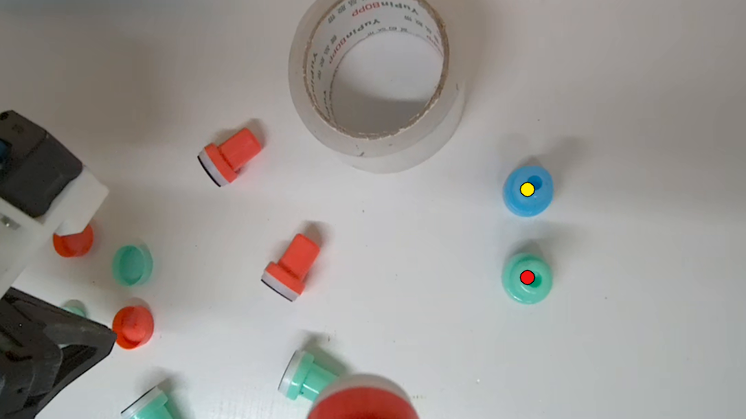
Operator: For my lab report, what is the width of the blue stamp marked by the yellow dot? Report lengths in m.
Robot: 0.026
